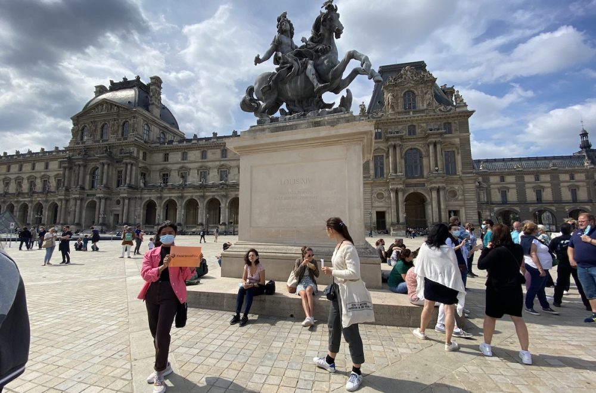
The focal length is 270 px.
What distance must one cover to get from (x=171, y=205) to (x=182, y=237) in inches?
661

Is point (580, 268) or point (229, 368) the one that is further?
point (580, 268)

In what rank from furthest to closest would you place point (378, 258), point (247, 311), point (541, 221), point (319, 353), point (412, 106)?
1. point (541, 221)
2. point (412, 106)
3. point (378, 258)
4. point (247, 311)
5. point (319, 353)

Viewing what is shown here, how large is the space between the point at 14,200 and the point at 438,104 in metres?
80.9

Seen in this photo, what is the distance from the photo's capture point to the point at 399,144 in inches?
1534

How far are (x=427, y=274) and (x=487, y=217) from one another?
223ft

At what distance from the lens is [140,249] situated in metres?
19.0

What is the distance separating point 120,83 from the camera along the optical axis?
190 feet

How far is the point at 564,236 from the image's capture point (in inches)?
255

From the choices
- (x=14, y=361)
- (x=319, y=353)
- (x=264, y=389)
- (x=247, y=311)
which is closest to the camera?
(x=14, y=361)

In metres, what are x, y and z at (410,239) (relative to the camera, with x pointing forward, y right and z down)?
(30.88, 12.78, 4.92)

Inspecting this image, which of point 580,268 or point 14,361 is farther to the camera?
point 580,268

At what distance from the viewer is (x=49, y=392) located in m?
2.53

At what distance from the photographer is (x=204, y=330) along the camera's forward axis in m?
3.88

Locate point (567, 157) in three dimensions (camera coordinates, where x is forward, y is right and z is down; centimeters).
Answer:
(6294, 6241, -905)

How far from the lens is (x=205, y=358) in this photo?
3139mm

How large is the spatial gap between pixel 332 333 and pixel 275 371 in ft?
2.45

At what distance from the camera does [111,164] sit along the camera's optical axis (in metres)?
48.1

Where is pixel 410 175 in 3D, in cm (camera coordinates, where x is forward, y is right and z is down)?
(3894, 1620, -295)

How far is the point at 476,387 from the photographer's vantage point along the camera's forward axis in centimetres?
256

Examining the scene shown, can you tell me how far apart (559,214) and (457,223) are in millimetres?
73694

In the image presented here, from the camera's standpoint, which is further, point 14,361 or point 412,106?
point 412,106

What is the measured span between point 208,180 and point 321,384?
50.9 meters
